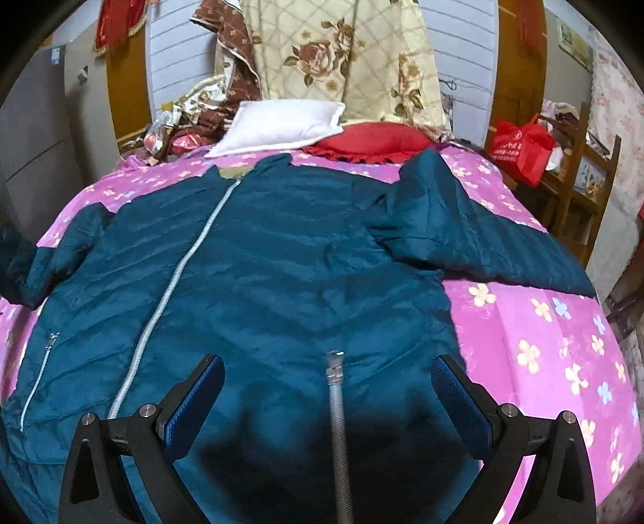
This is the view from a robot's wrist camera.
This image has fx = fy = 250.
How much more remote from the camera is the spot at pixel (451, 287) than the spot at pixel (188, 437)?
0.19 m.
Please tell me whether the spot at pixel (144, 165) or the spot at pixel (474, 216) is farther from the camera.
The spot at pixel (144, 165).
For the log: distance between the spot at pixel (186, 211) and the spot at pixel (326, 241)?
0.25 m.
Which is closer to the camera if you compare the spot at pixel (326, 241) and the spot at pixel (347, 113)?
The spot at pixel (326, 241).
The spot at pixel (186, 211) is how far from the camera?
0.35 m.
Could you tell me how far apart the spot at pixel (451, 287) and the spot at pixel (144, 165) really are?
1.10 m.
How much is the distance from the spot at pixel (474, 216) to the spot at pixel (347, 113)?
0.86 m.
